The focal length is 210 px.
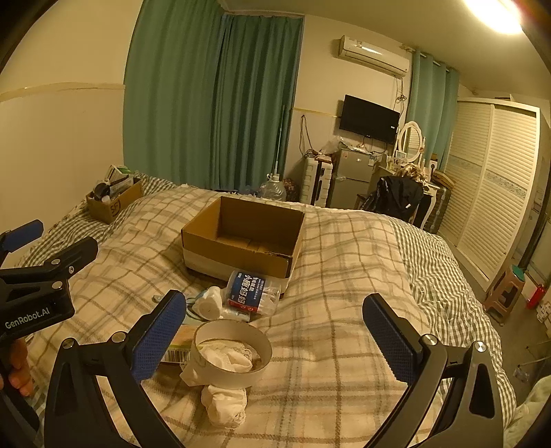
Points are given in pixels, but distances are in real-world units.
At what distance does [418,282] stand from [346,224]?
0.846 feet

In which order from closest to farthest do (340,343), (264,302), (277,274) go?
1. (340,343)
2. (264,302)
3. (277,274)

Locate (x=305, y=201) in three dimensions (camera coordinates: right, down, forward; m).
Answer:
(0.311, -0.304, 2.189)

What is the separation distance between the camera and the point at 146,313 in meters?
0.25

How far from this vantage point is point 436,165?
6.986 ft

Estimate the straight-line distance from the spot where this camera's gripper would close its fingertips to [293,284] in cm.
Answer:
30.9

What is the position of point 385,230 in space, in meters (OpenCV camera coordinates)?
(0.306, -0.003, 0.535)

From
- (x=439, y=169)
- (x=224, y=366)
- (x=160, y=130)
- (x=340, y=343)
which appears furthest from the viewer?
(x=439, y=169)

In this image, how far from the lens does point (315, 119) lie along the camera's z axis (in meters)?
2.15

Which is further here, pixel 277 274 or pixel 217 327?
pixel 277 274

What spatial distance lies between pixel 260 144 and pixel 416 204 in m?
1.79

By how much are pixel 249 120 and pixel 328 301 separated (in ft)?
7.85

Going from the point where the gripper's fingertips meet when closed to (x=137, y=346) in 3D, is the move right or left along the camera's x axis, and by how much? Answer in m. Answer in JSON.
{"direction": "left", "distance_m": 0.052}

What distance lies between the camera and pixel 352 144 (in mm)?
2220

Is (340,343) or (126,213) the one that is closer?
(340,343)

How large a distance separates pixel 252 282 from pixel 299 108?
233.8 cm

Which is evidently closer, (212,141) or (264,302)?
(264,302)

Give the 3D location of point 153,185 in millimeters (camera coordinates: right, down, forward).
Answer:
(-529, -196, 795)

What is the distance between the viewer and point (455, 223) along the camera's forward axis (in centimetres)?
193.0

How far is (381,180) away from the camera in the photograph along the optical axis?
1.44 m

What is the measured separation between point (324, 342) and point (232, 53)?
9.136 ft

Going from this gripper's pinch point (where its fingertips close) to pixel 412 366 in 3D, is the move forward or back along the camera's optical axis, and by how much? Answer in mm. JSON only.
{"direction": "back", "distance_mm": 76}

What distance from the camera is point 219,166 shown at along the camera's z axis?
245.9cm

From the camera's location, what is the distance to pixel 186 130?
160.6 cm

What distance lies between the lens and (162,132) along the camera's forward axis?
1.23 meters

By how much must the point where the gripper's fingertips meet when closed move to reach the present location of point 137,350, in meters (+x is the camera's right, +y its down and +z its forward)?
(-0.051, 0.007, -0.073)

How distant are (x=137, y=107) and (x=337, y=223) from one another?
1211 millimetres
